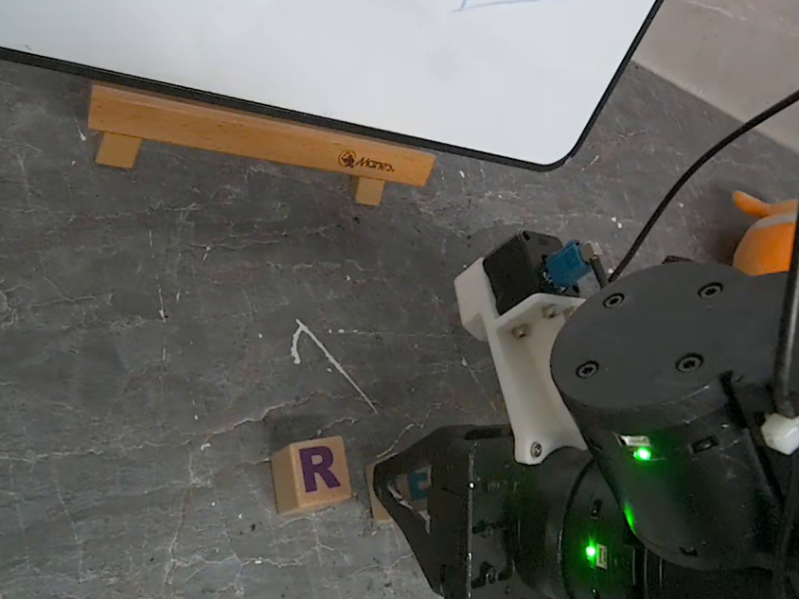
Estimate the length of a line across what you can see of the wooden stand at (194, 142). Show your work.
True span ≈ 16.0 cm
Opposite edges: (89, 121), (388, 182)
Apparent span = √((388 − 89)² + (182 − 121)²) = 305 px
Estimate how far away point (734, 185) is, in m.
0.672
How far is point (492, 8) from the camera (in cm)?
35.4
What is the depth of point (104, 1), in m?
0.286
